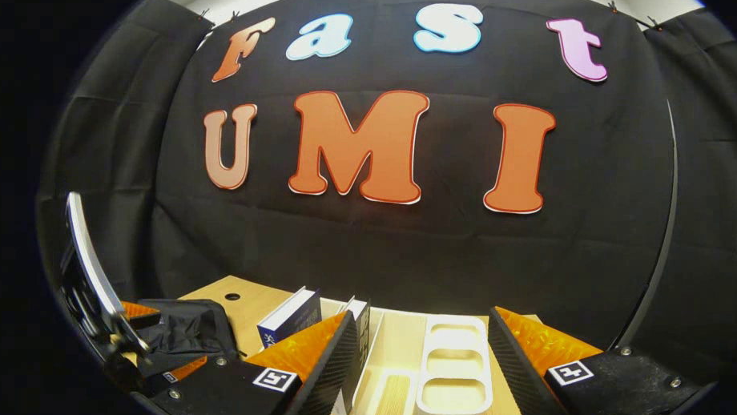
Q: distance from camera to the point at (346, 220) (centimetres)?
A: 63.7 cm
Q: For my depth test, please say which of the point at (387, 263) and the point at (239, 278) is the farther object.
A: The point at (239, 278)
Q: Work out how far the point at (443, 53) is from the camera's viewpoint. Answer in centimetres.
A: 48.1 cm
